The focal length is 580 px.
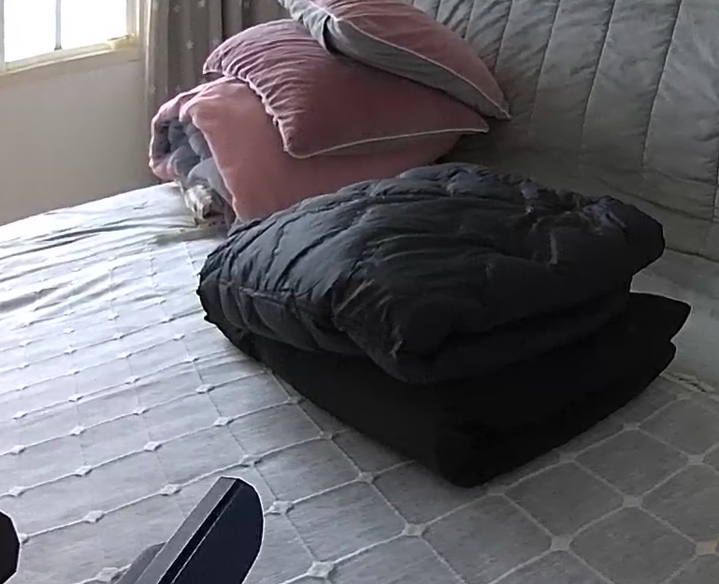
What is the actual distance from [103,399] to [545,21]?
960mm

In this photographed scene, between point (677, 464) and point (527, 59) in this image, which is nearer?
point (677, 464)

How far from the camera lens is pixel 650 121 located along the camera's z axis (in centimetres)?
79.1

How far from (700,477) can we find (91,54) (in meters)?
2.683

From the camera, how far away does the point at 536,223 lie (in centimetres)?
45.6

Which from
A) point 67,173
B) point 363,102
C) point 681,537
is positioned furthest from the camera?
point 67,173

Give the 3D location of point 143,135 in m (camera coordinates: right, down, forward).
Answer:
(-1.011, -0.698, 2.464)

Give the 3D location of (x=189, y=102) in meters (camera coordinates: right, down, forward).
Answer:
(-0.370, -0.387, 1.137)

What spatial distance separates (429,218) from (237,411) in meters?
0.271

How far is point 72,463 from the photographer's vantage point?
1.607 feet

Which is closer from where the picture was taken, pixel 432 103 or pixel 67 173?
pixel 432 103

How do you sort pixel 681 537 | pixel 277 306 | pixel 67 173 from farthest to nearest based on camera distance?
pixel 67 173 → pixel 277 306 → pixel 681 537

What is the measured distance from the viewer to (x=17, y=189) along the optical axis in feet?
7.428

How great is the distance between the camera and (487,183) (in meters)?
0.527

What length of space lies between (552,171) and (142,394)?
0.776 metres

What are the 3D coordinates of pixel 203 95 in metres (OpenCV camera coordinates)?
(-0.335, -0.393, 1.120)

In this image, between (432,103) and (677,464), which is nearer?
(677,464)

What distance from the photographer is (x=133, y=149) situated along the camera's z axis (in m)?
2.463

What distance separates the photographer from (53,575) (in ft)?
1.187

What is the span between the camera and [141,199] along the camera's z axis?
1.528 meters

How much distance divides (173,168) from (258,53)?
34.2cm

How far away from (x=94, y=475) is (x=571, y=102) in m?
0.909

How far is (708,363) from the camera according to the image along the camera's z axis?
1.714ft
